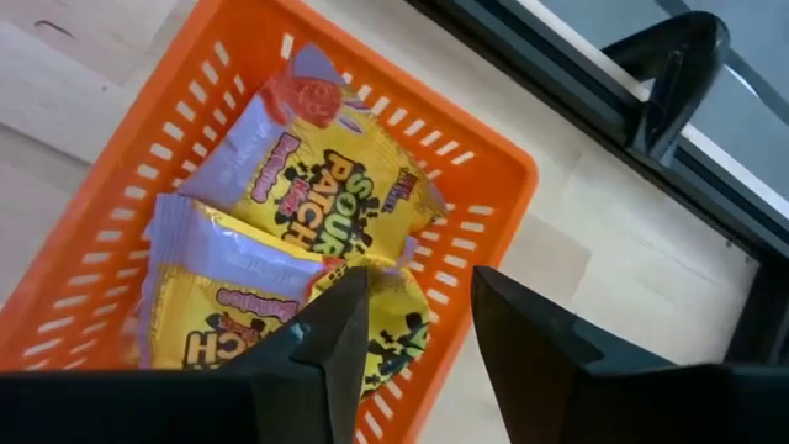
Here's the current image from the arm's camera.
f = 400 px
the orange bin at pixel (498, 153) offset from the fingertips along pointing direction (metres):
0.036
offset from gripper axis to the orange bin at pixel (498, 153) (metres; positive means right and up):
+0.024, +0.030
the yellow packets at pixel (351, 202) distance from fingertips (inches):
2.0
